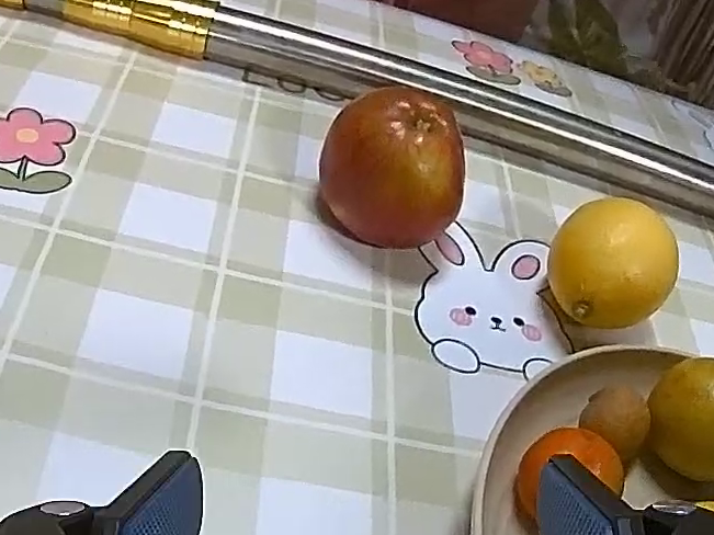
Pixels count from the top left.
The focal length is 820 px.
Q1. Pushing the small tan fruit near <614, 413> from its right side in the image, would it travel toward the edge or the middle of the photo? Return JSON.
A1. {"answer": "the middle"}

Q2. If a horizontal line sweeps up the photo from its bottom edge, which would it touch first, the lemon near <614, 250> or the small tan fruit near <614, 413>? Return JSON.
A2. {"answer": "the small tan fruit"}

Q3. Asked to hand over the left-hand one of the two as seen in the picture, which would you give, the small tan fruit near <614, 413> or the red apple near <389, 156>? Return JSON.
A3. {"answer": "the red apple"}

Q4. Using pixel coordinates with the origin at the top-left corner, does the red apple have a smaller x value than the lemon? Return JSON.
A4. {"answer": "yes"}

